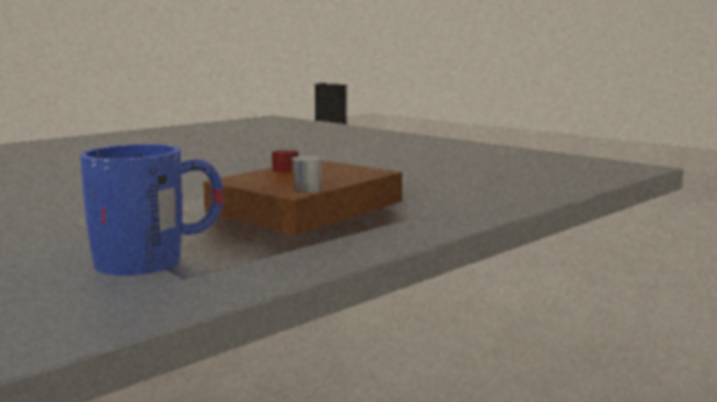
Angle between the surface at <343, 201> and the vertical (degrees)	0
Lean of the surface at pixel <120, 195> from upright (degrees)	1
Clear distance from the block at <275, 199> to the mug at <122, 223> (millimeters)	71
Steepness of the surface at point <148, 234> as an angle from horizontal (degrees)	86
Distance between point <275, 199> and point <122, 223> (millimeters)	168
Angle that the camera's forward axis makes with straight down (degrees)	76
